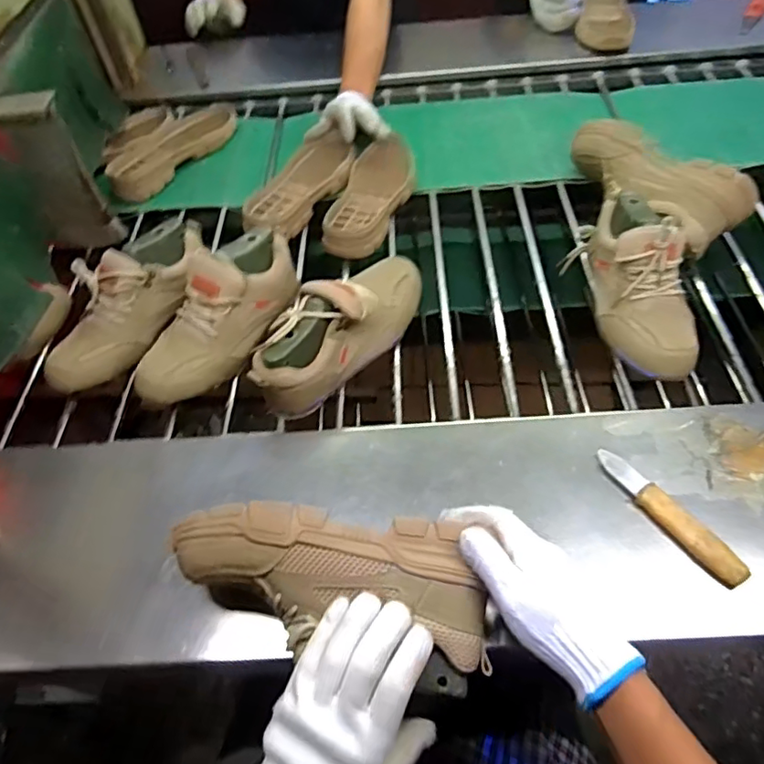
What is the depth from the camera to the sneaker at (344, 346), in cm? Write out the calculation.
Opposite edges: (258, 388), (413, 263)
Actual size parallel to the image plane ≈ 24.2 cm
Size in pixels = √((413 - 258)² + (388 - 263)²) = 199 px
Focal length ≈ 570 px
Distance from the camera = focal length × actual size / size in pixels = 570 × 24.2 / 199 = 69.3 cm
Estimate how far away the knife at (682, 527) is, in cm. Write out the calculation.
Opposite edges: (597, 450), (743, 583)
Actual size parallel to the image plane ≈ 19.1 cm
Size in pixels = √((743 - 597)² + (583 - 450)²) = 197 px
Distance from the camera = focal length × actual size / size in pixels = 570 × 19.1 / 197 = 55.3 cm
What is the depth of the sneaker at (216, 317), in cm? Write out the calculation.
Opposite edges: (261, 229), (175, 403)
Actual size parallel to the image plane ≈ 24.9 cm
Size in pixels = √((261 - 175)² + (403 - 229)²) = 194 px
Distance from the camera = focal length × actual size / size in pixels = 570 × 24.9 / 194 = 73.2 cm
